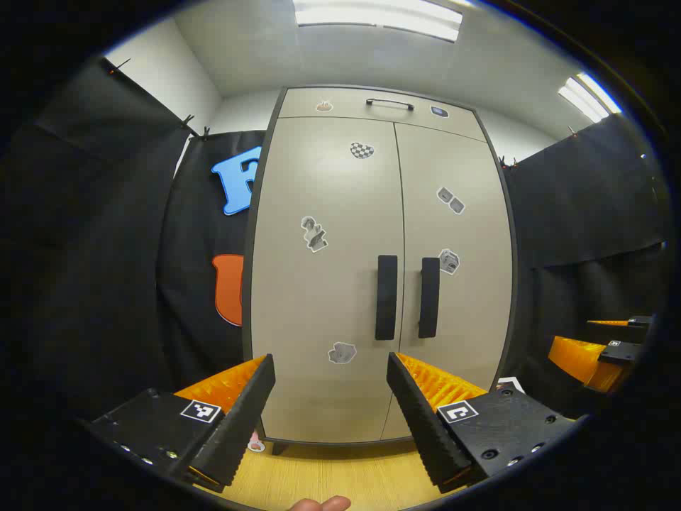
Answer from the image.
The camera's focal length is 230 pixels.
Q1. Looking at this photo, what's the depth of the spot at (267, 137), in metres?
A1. 0.369

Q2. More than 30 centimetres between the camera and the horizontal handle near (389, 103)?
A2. yes

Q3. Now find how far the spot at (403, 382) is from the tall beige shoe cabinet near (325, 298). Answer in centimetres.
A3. 24.3

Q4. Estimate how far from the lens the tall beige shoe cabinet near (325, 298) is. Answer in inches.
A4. 13.5

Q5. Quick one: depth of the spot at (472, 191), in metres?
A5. 0.378

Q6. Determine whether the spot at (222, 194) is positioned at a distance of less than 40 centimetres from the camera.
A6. no

